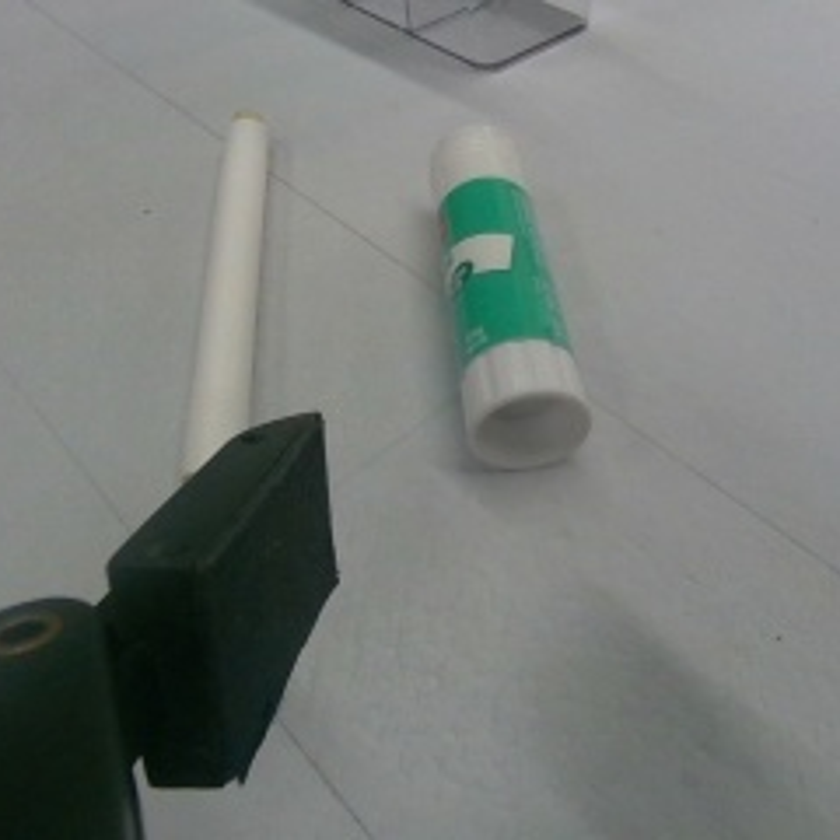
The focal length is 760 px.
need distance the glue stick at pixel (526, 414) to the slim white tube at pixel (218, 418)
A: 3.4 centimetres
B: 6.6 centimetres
B
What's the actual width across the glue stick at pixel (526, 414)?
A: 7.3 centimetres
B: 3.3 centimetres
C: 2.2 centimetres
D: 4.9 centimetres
C
